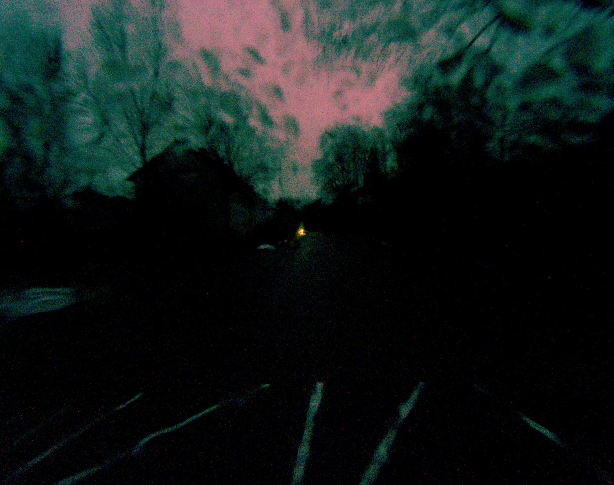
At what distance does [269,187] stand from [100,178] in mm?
11613

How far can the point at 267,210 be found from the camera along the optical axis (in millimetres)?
42562

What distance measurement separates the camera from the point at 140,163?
23870 mm

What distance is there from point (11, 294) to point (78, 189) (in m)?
18.1

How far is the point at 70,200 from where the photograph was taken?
20483 millimetres

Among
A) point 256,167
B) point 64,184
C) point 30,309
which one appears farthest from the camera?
point 64,184

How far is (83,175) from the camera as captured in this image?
22.3m

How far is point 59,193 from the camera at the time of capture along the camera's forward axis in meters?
22.0

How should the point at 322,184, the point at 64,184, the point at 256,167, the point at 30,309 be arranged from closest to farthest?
1. the point at 30,309
2. the point at 256,167
3. the point at 64,184
4. the point at 322,184

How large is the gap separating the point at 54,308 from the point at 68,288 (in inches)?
133

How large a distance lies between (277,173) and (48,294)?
15225mm

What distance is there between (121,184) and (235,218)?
9.83 m

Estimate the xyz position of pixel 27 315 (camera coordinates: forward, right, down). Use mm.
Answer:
(6101, -5469, 1406)

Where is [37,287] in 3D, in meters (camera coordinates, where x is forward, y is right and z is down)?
(9.89, -8.59, 1.40)

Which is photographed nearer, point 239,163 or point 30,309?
point 30,309

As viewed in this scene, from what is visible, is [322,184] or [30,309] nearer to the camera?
[30,309]

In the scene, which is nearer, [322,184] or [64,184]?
[64,184]

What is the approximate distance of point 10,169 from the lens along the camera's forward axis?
22.2m

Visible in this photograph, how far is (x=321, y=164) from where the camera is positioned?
6680 cm

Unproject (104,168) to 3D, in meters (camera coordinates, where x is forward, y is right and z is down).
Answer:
(23.85, -16.02, -5.84)

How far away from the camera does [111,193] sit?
21.2m

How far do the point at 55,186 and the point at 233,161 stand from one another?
1272 cm

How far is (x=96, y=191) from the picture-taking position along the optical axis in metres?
23.4
